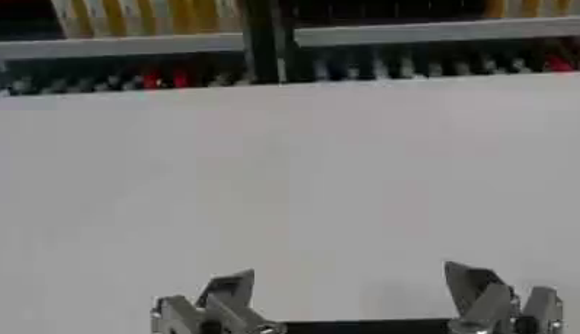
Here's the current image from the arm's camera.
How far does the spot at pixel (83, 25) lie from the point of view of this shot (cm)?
115.4 cm
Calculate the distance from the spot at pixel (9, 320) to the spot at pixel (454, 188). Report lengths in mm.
334 mm
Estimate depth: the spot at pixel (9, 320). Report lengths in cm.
32.1 cm
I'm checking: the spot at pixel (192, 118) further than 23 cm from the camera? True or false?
true
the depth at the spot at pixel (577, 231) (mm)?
332 mm
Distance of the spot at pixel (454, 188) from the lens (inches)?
15.6 in
